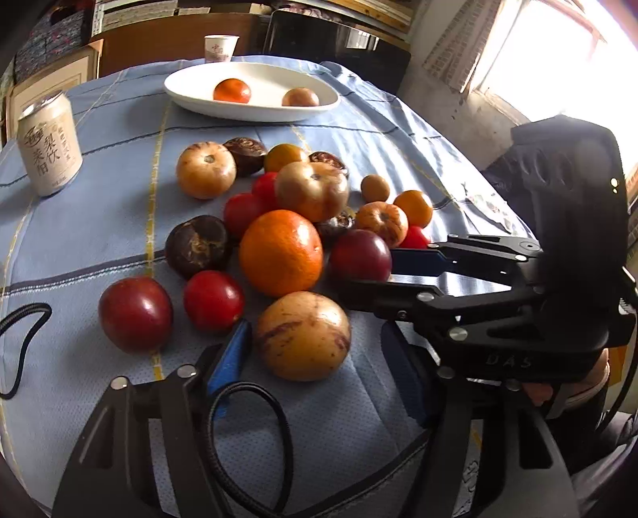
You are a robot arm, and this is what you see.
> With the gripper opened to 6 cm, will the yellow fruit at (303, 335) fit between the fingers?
Yes.
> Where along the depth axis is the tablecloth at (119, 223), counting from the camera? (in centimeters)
13.4 cm.
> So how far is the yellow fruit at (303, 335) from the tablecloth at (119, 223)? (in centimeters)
15.3 cm.
